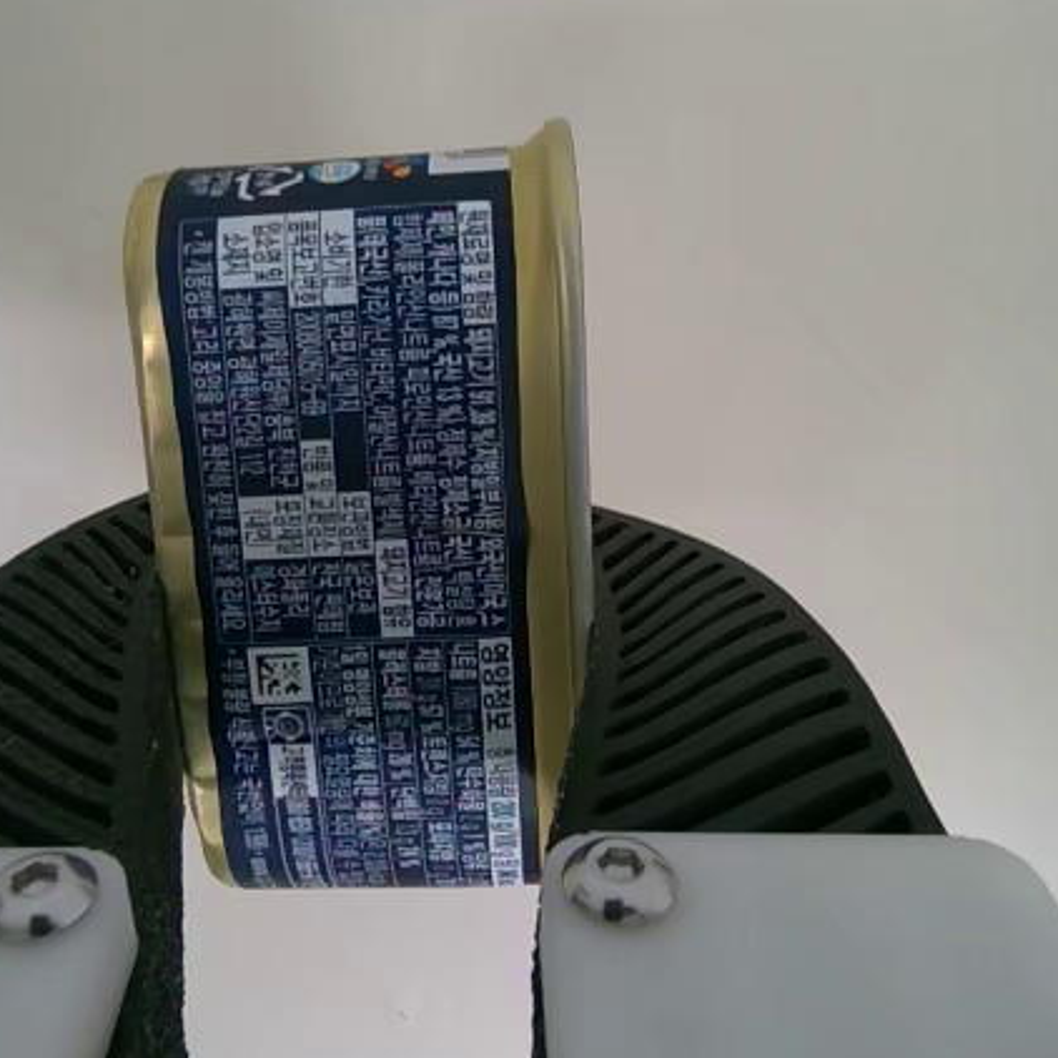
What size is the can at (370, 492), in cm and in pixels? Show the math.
Real size: about 7.6 cm
Opposite edges: (345, 162), (400, 882)
Size in pixels = sqrt((400 - 345)^2 + (882 - 162)^2) = 722 px
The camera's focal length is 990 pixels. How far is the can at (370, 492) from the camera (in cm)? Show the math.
Depth = focal length * real size / size in pixels = 990 * 7.6 / 722 = 10.4 cm
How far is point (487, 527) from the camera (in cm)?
9.9
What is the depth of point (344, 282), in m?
0.095
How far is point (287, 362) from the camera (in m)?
0.097
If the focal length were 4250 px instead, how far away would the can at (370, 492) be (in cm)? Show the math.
Depth = focal length * real size / size in pixels = 4250 * 7.6 / 722 = 44.7 cm
